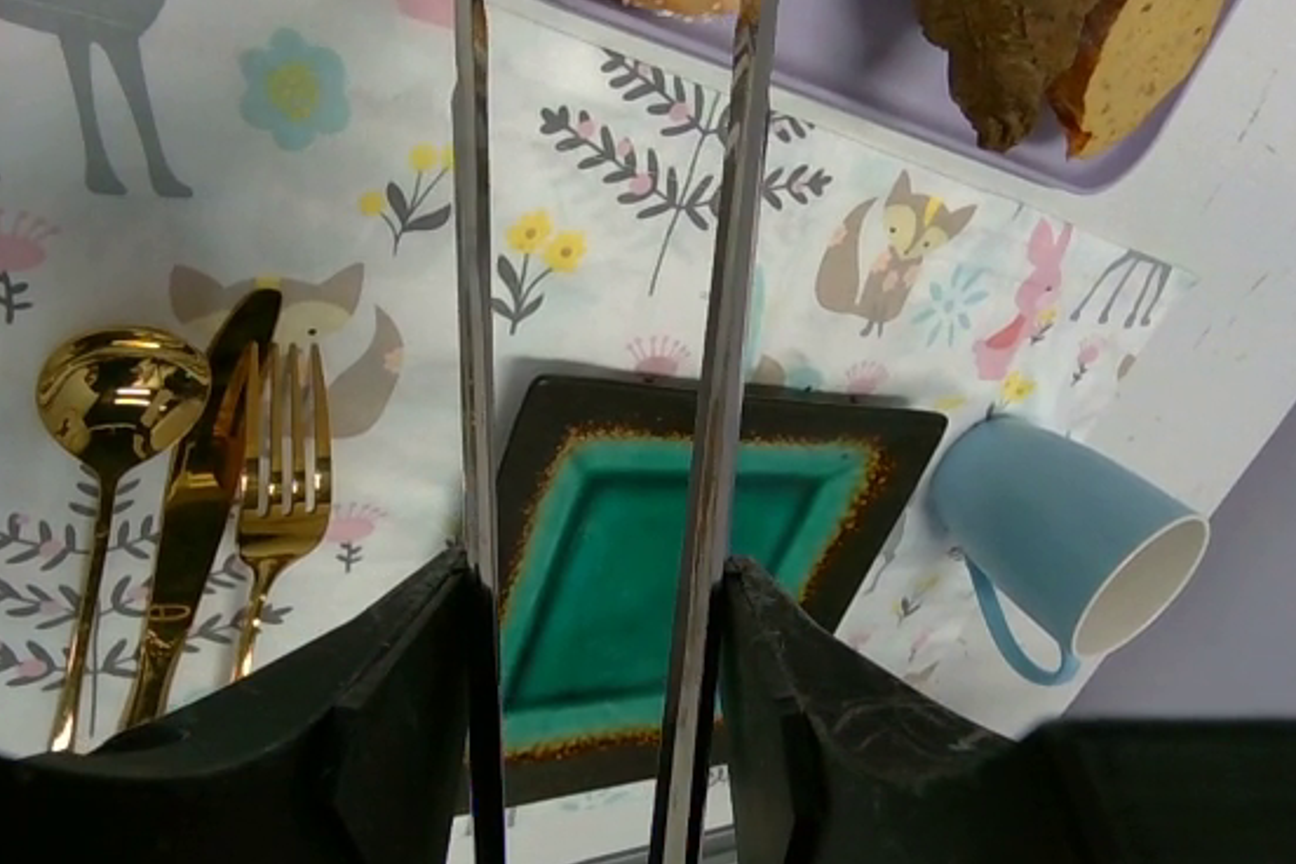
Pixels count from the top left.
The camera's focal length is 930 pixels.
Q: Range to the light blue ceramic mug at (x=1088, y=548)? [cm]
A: 39.5
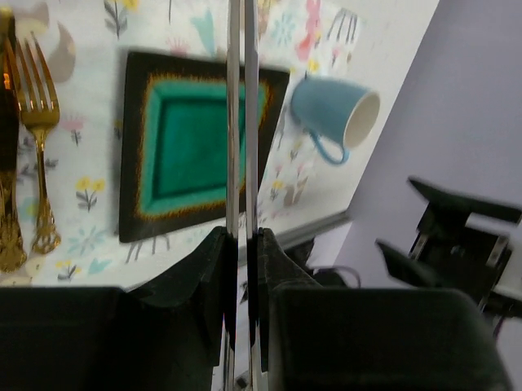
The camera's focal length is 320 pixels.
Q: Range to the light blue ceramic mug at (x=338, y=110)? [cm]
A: 41.0
